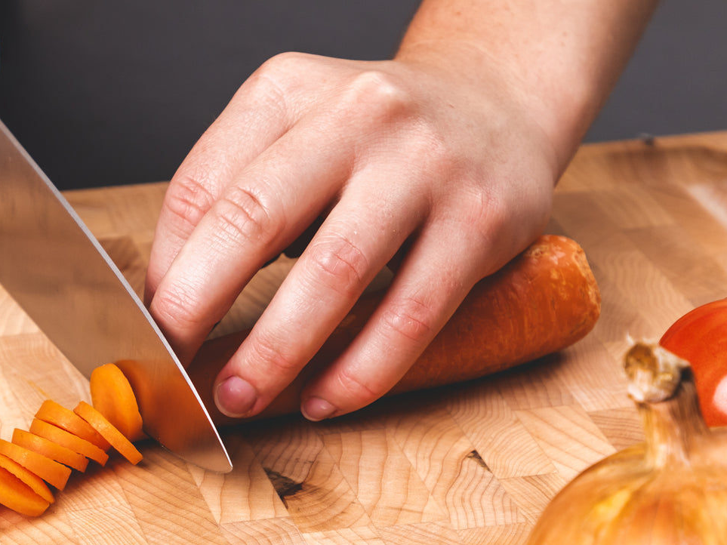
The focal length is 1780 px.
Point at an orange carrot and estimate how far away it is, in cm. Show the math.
Position in the image: (466, 340)
Edges: (198, 392), (598, 290)
Size in pixels = √((598 - 198)² + (392 - 290)²) = 413 px
Physical size ≈ 12.5 cm
Depth = focal length × physical size / size in pixels = 1780 × 12.5 / 413 = 53.9 cm
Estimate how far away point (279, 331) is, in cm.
48.7
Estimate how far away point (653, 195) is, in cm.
64.7
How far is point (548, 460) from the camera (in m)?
0.52
